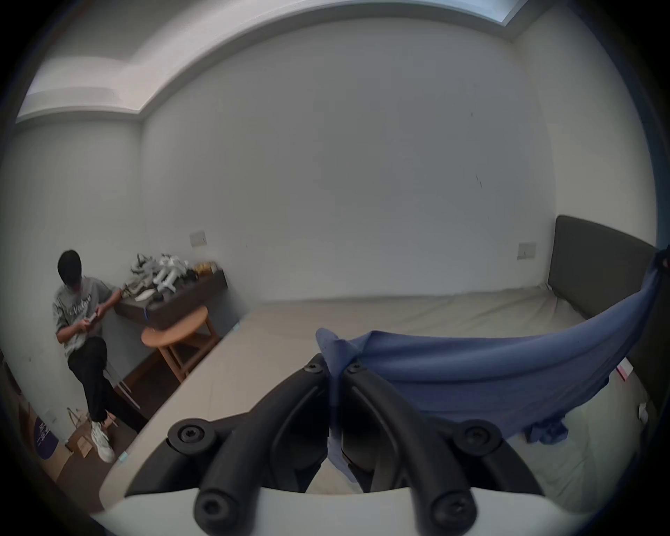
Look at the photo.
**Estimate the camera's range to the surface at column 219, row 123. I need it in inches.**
33.9 inches.

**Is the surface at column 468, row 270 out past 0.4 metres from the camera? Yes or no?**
Yes.

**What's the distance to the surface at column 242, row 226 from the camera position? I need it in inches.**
42.0 inches.

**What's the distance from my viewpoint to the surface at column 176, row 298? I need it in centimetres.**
81.0 centimetres.

